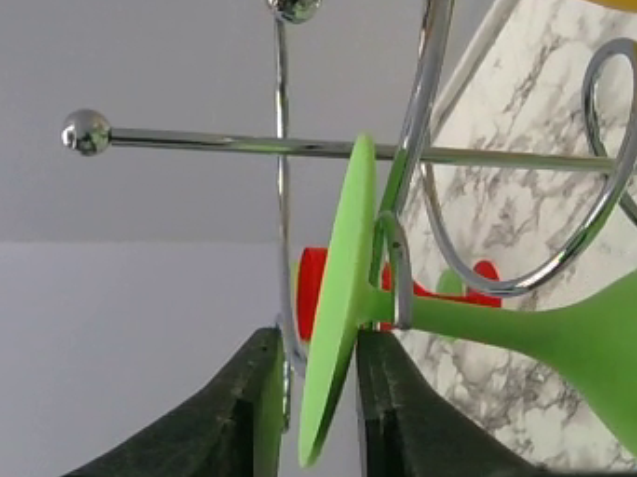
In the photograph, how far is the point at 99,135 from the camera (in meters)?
0.215

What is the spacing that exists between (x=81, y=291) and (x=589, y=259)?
29.60 inches

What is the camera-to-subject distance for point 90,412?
3.180 ft

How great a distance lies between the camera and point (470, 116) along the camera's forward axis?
0.712 meters

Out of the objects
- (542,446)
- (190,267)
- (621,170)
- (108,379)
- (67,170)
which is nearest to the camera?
(621,170)

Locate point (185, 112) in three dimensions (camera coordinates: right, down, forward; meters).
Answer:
(-0.144, -0.137, 0.810)

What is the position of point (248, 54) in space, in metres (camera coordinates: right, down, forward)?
(-0.068, -0.180, 0.728)

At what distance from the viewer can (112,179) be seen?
924 millimetres

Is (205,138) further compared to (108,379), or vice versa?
(108,379)

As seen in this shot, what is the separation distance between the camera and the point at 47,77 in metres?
0.743

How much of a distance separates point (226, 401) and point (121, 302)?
38.45 inches

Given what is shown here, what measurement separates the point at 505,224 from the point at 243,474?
551 millimetres

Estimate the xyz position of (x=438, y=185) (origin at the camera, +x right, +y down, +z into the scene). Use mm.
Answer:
(130, -57, 787)

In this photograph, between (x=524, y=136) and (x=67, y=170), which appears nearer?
(x=524, y=136)

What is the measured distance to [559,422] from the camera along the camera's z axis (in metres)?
0.524

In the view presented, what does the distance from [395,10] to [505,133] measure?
158 mm

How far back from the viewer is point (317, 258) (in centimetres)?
62.9

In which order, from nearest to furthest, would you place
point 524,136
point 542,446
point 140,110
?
point 542,446 → point 524,136 → point 140,110

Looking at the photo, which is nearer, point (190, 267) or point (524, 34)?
point (524, 34)

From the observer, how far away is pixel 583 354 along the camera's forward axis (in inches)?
6.47

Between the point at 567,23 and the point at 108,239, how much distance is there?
73.7 centimetres

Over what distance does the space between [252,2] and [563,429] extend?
17.57 inches

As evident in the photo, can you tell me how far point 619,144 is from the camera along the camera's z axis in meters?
0.467
